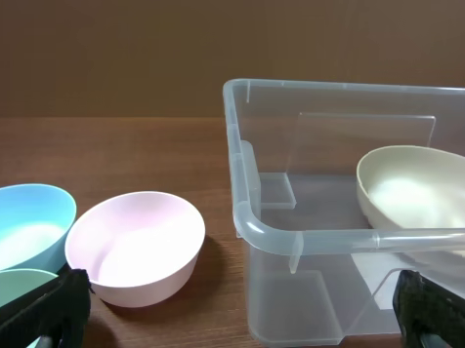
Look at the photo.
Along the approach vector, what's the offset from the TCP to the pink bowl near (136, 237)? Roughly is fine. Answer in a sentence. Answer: Measured along the approach axis, the fingertips are short of the pink bowl near (136, 237) by 20cm.
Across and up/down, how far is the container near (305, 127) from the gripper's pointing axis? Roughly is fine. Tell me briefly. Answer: The gripper should go 8cm to the right and 5cm down.
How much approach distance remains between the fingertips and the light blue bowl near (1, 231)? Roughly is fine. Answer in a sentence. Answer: Ignoring sideways offset, the light blue bowl near (1, 231) is ahead of the fingertips along the gripper's pointing direction by 20cm.
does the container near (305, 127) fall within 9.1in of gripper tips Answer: No.
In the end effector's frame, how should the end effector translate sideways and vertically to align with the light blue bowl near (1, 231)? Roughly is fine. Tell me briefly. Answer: The gripper should go 25cm to the left and 13cm down.
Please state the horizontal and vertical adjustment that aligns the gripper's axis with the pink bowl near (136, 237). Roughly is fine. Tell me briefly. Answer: Go 11cm to the left and 13cm down.
